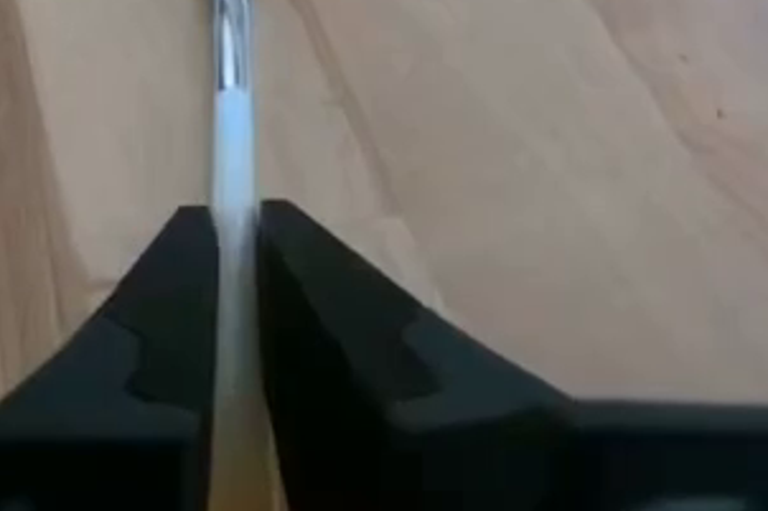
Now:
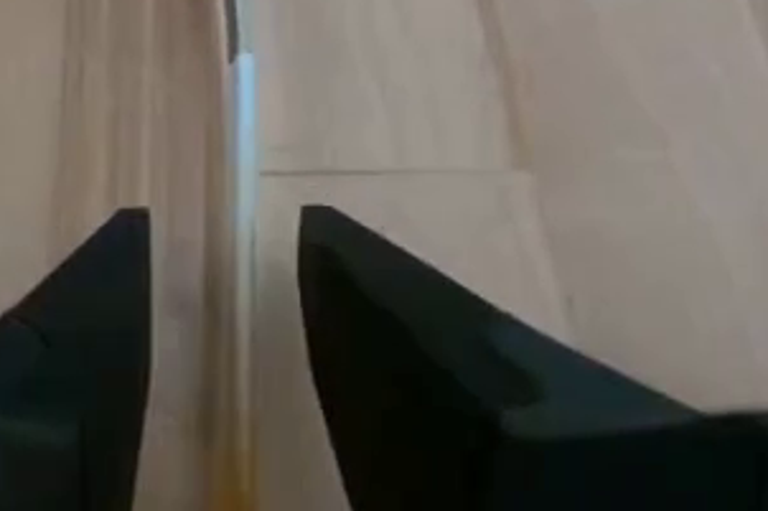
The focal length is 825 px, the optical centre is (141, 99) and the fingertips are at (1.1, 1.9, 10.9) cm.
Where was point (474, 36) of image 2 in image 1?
[318, 88]
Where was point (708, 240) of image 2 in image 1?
[594, 236]
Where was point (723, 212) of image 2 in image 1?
[602, 203]
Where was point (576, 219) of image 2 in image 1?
[456, 251]
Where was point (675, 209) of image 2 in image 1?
[554, 212]
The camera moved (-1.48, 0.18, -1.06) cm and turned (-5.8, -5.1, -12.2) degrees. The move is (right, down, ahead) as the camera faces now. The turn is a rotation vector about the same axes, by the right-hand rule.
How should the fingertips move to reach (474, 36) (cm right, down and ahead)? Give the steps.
Match in image 1: (318, 88)
Lens distortion: small
Without the rotation = (318, 88) rotated by (5.8, 5.1, 12.2) degrees = (404, 50)
Disparity in x = 404 − 474 = -70 px
Pixels from centre = 404 − 141 = 263 px
Depth = (focal length × move right − pixels from centre × move ahead) ÷ disparity = (825 × (-1.48) − 263 × (-1.06)) ÷ (-70) = (-1221 − (-278.78)) ÷ (-70) = -942.22 ÷ (-70) = 13.5 cm
Right of the camera = (x − centre x) × depth ÷ focal length = (474 − 141) × 13.5 ÷ 825 = 5.4 cm
Down from the camera = (y − centre y) × depth ÷ focal length = (36 − 99) × 13.5 ÷ 825 = -1.0 cm
From the fingertips = (right, down, depth) − fingertips = (5.4, -1.0, 13.5) − (1.1, 1.9, 10.9) = (4.3, -2.9, 2.6) cm
Is that point where the fingertips would close? no
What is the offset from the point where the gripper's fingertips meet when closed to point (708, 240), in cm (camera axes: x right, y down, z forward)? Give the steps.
Match in image 1: (594, 236)
Lens distortion: too large to triangulate
Depth ≈ 11.9 cm
Right of the camera = (x − centre x) × depth ÷ focal length = (708 − 141) × 11.9 ÷ 825 = 8.2 cm
Down from the camera = (y − centre y) × depth ÷ focal length = (240 − 99) × 11.9 ÷ 825 = 2.0 cm
From the fingertips = (right, down, depth) − fingertips = (8.2, 2.0, 11.9) − (1.1, 1.9, 10.9) = (7.1, 0.1, 1.0) cm
Is that point where the fingertips would close? no
